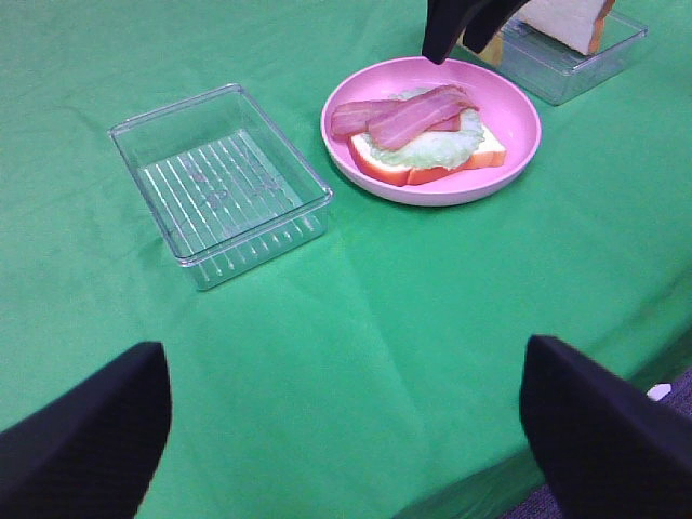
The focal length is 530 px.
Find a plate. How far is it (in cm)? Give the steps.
Location: (508, 112)
Opposite edges: (321, 130), (540, 130)
Apparent size = 540 - 321 = 219 px
Real size ≈ 20.8 cm
Depth = focal length * real size / apparent size = 530 * 20.8 / 219 = 50.3 cm
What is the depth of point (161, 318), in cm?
41.8
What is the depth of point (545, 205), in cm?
48.4
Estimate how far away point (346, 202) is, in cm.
49.3
